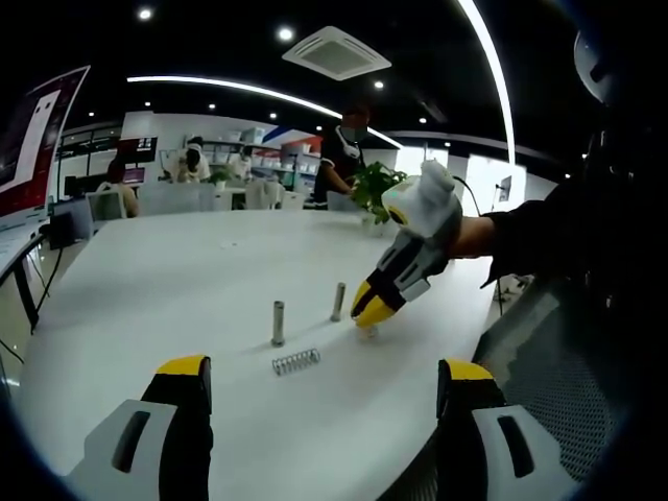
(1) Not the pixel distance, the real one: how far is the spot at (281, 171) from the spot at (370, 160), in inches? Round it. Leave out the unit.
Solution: 121
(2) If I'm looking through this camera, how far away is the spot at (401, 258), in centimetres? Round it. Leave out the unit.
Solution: 27
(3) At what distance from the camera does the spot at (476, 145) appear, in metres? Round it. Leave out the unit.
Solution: 3.94
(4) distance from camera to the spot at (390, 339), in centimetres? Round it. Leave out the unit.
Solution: 29
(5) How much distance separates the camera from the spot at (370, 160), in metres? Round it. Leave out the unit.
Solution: 6.19
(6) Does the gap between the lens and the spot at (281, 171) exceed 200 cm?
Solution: Yes.
